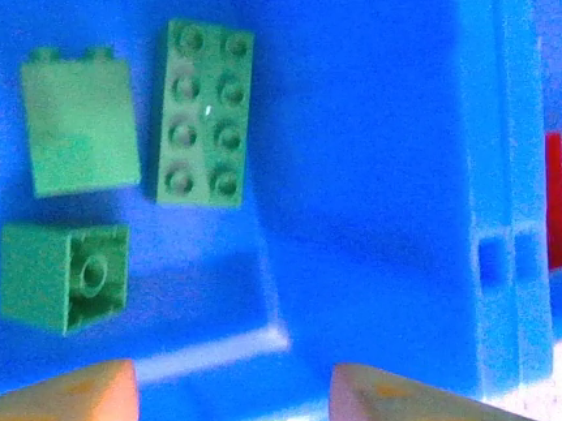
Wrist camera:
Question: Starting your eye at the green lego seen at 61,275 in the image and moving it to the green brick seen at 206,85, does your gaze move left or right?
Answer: right

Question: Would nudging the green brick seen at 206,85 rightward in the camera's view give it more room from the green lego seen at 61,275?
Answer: yes

